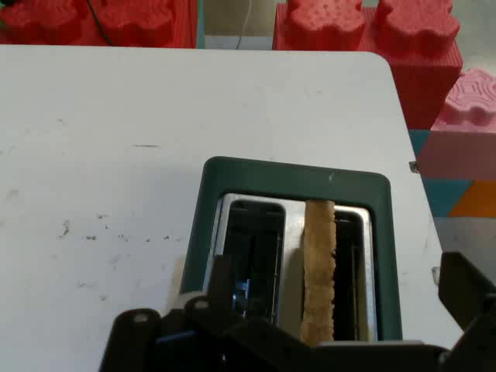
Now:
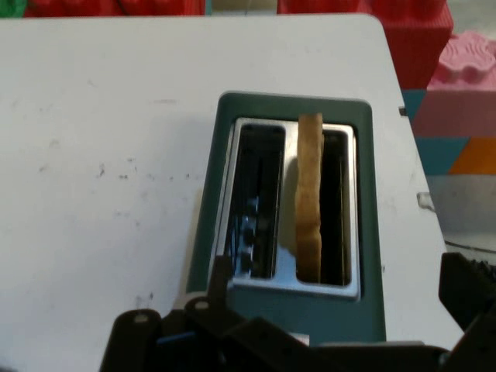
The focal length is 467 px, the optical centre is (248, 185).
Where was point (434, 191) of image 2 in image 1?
hidden
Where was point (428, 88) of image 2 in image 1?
[433, 129]
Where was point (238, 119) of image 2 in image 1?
[227, 195]
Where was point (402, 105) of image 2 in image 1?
[413, 160]
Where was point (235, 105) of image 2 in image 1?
[224, 176]
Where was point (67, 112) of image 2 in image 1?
[32, 156]
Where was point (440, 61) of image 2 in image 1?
[446, 101]
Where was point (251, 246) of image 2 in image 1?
hidden
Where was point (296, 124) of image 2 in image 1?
[298, 205]
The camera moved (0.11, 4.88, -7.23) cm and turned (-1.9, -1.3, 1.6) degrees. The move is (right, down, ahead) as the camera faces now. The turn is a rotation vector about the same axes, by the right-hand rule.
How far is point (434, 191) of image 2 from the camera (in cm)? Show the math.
Match in image 1: hidden, so can't triangulate
Depth by eye ~ 119.3 cm
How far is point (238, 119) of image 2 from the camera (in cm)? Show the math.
Match in image 1: (227, 195)
Lens distortion: small
Corrected for the turn = (227, 195) rotated by (1.9, 1.3, -1.6) degrees = (238, 180)
Parallax in y = 180 - 119 = 61 px
Pixels from centre = 180 - 185 = -5 px
Depth = (focal length * move down - pixels from centre * move ahead) / parallax = (467 * 4.88 - (-5) * (-7.23)) / 61 = (2278.96 - 36.15) / 61 = 2242.81 / 61 = 36.8 cm
